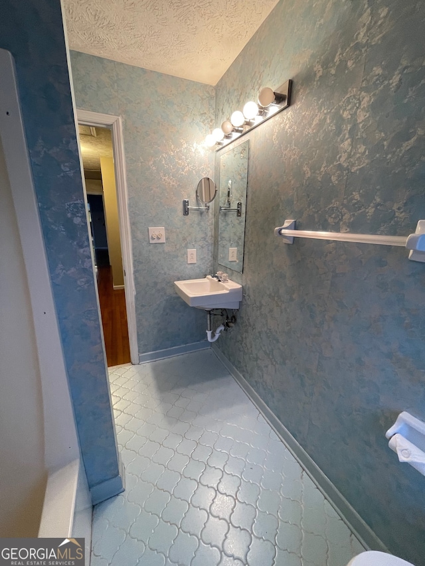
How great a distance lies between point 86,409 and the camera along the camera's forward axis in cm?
95

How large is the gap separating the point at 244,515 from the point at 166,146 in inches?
92.3

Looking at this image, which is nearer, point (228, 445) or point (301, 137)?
point (301, 137)

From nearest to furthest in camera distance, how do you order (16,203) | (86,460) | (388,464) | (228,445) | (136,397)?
(16,203) → (388,464) → (86,460) → (228,445) → (136,397)

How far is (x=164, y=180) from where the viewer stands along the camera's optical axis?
1.82 m

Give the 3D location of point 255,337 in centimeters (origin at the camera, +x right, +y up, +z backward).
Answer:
(31, -39, -160)

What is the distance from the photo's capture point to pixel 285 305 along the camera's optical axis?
1.27m

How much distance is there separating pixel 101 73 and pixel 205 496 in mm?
2644

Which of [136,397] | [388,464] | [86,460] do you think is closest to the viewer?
[388,464]

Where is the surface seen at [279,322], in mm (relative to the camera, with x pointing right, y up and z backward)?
(402, -236, -1338)

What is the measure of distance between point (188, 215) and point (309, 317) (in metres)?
1.34

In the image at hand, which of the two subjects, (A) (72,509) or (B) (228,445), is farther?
(B) (228,445)

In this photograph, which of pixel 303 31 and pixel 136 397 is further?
pixel 136 397

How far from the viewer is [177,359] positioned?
2219 mm

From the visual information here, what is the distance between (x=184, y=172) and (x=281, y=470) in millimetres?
2155

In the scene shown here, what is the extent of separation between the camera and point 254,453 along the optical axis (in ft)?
4.32

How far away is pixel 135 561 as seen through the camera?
887 millimetres

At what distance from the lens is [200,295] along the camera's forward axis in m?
1.62

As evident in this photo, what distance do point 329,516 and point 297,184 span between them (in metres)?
1.59

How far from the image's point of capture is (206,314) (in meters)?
2.31

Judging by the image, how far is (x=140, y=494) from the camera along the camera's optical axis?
111 cm

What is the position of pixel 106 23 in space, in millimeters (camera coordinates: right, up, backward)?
(-604, 1481, -1267)

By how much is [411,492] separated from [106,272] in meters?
6.43
